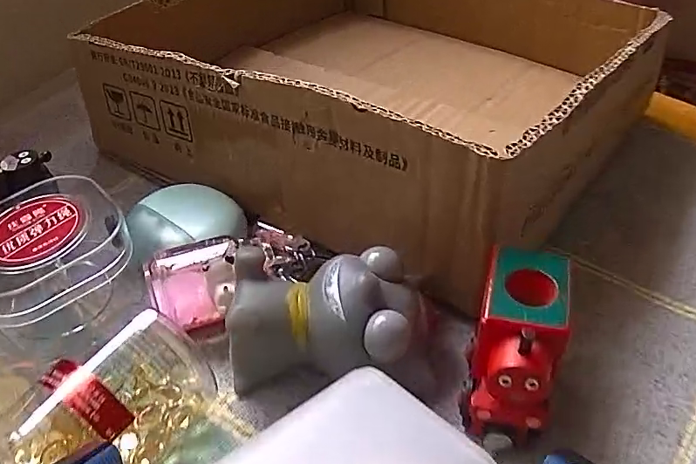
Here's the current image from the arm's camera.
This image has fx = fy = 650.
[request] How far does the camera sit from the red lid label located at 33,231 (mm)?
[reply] From where the picture was taken, the red lid label located at 33,231 is about 251 millimetres away.
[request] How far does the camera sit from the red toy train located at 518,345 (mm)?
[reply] From where the picture was taken, the red toy train located at 518,345 is about 187 millimetres away.
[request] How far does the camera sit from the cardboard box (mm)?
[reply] From where the picture was taken, the cardboard box is about 354 millimetres away.
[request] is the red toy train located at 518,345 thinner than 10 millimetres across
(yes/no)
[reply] no
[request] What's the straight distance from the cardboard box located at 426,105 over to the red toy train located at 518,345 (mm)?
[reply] A string stretched from the cardboard box located at 426,105 to the red toy train located at 518,345 would measure 207 millimetres.
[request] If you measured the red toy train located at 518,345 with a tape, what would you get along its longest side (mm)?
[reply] In the real world, the longest dimension of the red toy train located at 518,345 is about 62 millimetres.
